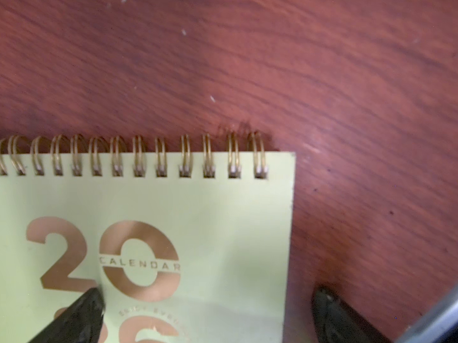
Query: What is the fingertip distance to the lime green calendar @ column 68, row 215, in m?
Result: 0.069 meters.
